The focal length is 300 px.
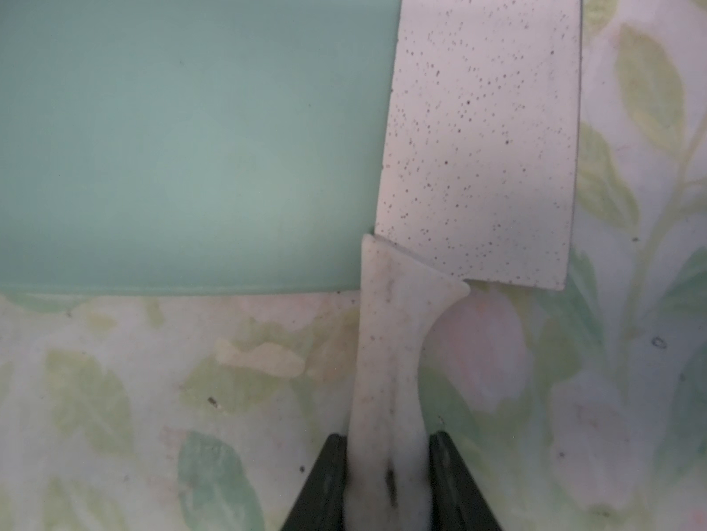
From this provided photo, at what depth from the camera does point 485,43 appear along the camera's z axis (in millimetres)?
105

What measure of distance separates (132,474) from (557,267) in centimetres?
15.8

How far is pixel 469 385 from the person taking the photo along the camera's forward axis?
4.03 inches

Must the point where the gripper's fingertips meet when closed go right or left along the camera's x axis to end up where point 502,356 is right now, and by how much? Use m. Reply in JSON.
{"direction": "right", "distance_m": 0.046}

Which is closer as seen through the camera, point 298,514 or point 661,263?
point 298,514

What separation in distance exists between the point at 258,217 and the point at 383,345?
0.188ft

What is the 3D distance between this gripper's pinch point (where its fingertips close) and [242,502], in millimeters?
50

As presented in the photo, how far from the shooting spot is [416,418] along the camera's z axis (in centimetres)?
8.4

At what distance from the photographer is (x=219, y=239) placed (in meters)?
0.103

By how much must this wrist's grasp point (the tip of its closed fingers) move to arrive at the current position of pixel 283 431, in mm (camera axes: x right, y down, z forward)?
(-31, 0, 8)

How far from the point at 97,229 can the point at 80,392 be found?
0.164 feet

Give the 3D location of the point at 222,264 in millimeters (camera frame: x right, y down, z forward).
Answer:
(-43, 0, 103)

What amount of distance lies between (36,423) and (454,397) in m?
0.137

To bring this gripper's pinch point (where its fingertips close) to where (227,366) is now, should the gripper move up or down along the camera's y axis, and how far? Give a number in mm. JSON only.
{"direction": "up", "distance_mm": 20}

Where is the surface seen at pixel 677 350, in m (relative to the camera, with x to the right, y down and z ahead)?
(0.123, 0.030, 0.103)

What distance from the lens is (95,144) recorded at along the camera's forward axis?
10.3 cm

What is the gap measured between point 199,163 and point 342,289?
6.2cm

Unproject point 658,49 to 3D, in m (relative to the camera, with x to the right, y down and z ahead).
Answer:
(0.121, -0.080, 0.110)

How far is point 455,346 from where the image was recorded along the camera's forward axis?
103mm

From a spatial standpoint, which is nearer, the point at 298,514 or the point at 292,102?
the point at 298,514

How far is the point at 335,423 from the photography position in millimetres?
101

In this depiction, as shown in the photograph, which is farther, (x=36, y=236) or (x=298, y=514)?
(x=36, y=236)

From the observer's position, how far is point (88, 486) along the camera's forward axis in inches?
4.00

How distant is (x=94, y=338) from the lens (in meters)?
0.104
